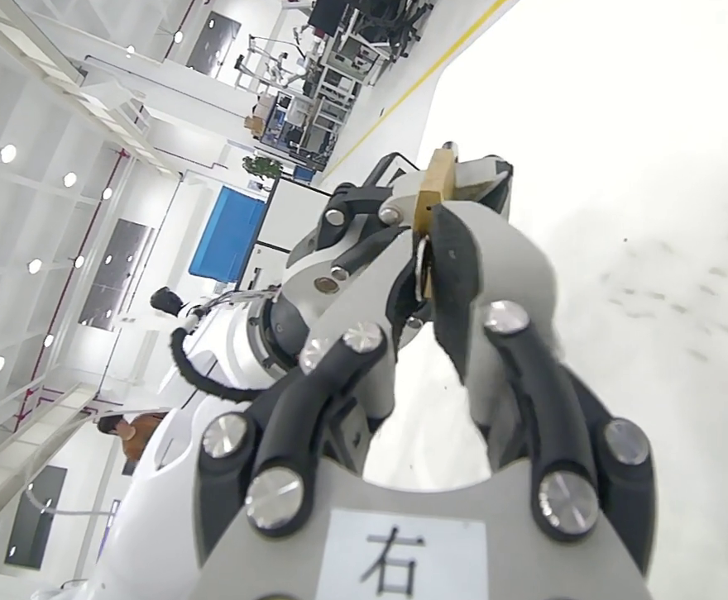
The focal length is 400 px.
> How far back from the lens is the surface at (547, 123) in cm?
29.9 cm
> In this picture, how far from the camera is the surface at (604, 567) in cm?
5.3 cm
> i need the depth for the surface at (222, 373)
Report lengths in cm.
26.1 cm
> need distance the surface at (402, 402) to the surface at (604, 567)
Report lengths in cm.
41.2 cm
